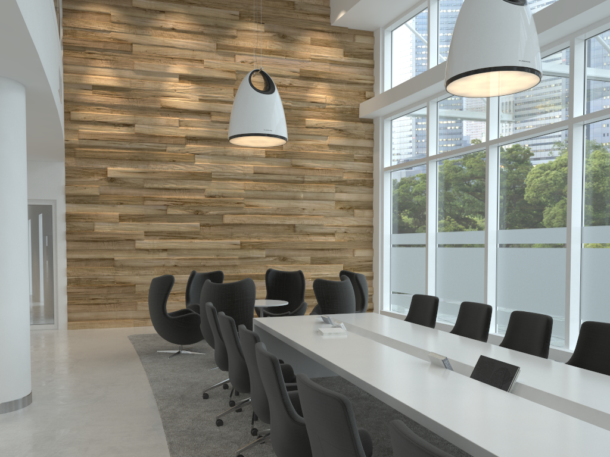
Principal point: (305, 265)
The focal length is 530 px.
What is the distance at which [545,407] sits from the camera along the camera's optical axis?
264 cm

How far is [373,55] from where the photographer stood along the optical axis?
11.3 meters

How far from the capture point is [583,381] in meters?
3.15

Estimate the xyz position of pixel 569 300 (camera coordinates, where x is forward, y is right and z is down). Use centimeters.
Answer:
(691, 345, 47)

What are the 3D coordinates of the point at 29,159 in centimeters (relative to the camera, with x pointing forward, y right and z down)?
(942, -491, -189)

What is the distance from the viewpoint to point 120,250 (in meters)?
10.0

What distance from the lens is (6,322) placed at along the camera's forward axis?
490cm

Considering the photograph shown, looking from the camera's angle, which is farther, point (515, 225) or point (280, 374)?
point (515, 225)

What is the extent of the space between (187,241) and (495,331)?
231 inches

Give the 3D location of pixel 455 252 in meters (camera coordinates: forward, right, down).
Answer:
(9.34, 2.66, -0.23)

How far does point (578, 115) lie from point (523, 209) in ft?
5.07

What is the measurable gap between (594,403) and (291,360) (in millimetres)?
3734

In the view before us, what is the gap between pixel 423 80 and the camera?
9.24m

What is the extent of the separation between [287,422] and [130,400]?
3.05 m

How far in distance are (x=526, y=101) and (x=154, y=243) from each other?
22.6ft

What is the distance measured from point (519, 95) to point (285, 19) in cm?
520

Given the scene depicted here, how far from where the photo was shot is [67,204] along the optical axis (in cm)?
973

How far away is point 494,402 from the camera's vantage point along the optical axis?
273 cm

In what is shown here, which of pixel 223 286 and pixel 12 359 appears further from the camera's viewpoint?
pixel 223 286

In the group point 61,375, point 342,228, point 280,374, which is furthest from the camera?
point 342,228

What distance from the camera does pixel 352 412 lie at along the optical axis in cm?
204

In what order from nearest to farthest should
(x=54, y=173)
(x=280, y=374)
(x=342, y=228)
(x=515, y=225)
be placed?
1. (x=280, y=374)
2. (x=515, y=225)
3. (x=54, y=173)
4. (x=342, y=228)
